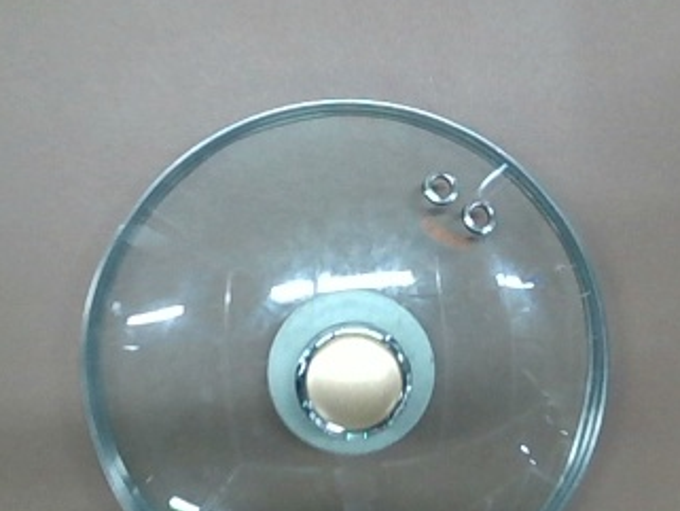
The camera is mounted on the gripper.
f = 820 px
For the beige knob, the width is 3.9 centimeters.
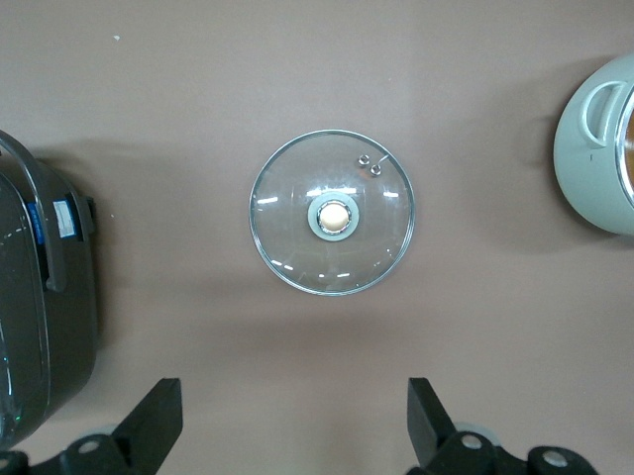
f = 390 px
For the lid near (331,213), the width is 23.7 centimeters.
